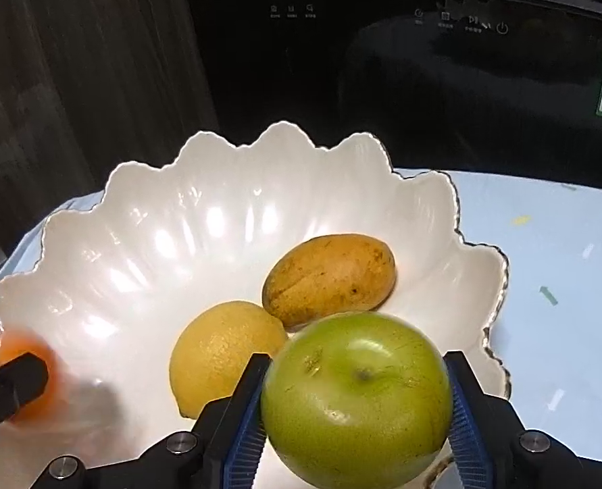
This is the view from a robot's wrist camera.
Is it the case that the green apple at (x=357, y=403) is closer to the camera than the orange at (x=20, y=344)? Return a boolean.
true
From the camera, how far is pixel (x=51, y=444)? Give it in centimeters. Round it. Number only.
18
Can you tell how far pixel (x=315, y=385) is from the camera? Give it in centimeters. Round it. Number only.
8
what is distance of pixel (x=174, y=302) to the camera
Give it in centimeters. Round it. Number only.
26
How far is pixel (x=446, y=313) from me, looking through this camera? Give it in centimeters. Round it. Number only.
19
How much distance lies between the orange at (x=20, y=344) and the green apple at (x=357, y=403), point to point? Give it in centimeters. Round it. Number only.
17
